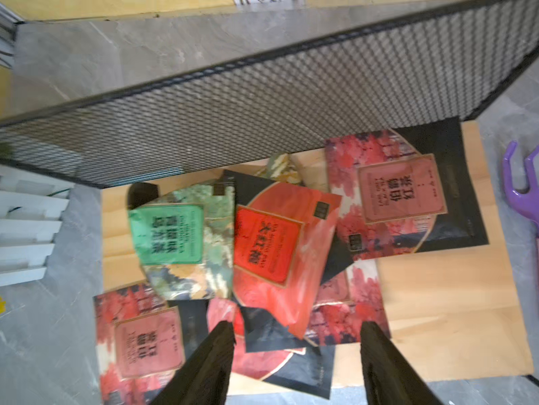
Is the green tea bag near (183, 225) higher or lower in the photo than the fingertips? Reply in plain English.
The green tea bag near (183, 225) is higher in the photo.
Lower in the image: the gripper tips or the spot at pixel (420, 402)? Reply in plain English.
The spot at pixel (420, 402) is lower in the image.
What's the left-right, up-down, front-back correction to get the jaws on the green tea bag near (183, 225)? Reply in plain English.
Travel 7.3 centimeters left, 0.9 centimeters up and 6.5 centimeters forward.
